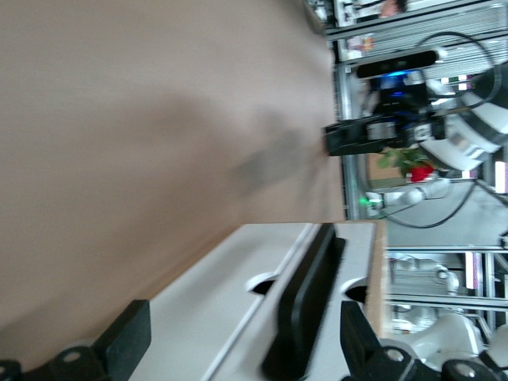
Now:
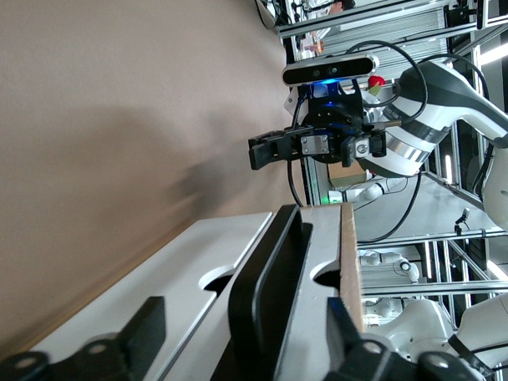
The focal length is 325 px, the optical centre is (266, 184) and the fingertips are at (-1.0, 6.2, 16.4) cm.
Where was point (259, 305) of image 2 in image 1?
[299, 312]
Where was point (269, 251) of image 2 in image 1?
[309, 264]
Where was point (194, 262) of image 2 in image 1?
[241, 266]
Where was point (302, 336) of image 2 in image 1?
[330, 341]
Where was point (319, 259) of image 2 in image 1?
[350, 275]
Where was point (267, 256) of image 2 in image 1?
[307, 268]
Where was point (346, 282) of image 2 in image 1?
[371, 299]
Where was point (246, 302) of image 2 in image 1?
[288, 309]
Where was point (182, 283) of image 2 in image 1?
[232, 285]
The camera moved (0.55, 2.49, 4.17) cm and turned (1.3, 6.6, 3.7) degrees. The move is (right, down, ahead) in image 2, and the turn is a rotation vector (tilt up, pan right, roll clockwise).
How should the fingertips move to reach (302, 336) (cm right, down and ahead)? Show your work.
Same point in image 1: (330, 341)
Lens distortion: small
With the camera's turn undone = (330, 341) rotated by (-1.3, -6.6, -3.7) degrees = (302, 344)
Disparity in y = 344 - 336 = 8 px, too small to triangulate
Estimated depth ≈ 16.0 cm
Right of the camera = (x - centre x) × depth / focal length = (302 - 266) × 16.0 / 325 = 1.8 cm
Down from the camera = (y - centre y) × depth / focal length = (336 - 184) × 16.0 / 325 = 7.5 cm
From the fingertips = (right, down, depth) - fingertips = (1.8, 7.5, 16.0) - (-1.0, 6.2, 16.4) = (2.8, 1.3, -0.4) cm
Would the fingertips close on that exact spot? maybe
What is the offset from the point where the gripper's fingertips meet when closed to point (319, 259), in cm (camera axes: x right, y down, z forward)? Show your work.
Same point in image 1: (350, 275)
Lens distortion: small
With the camera's turn undone = (350, 275) rotated by (-1.3, -6.6, -3.7) degrees = (317, 276)
Disparity in y = 276 - 259 = 17 px
Pixels from centre = 276 - 184 = 92 px
Depth = (focal length × move down - pixels from centre × move ahead) / disparity = (325 × 2.49 - 92 × 4.17) / 17 = (809.25 - 383.64) / 17 = 425.61 / 17 = 25.0 cm
Right of the camera = (x - centre x) × depth / focal length = (319 - 266) × 25.0 / 325 = 4.1 cm
Down from the camera = (y - centre y) × depth / focal length = (259 - 184) × 25.0 / 325 = 5.8 cm
From the fingertips = (right, down, depth) - fingertips = (4.1, 5.8, 25.0) - (-1.0, 6.2, 16.4) = (5.1, -0.4, 8.6) cm
Would the fingertips close on that exact spot? no
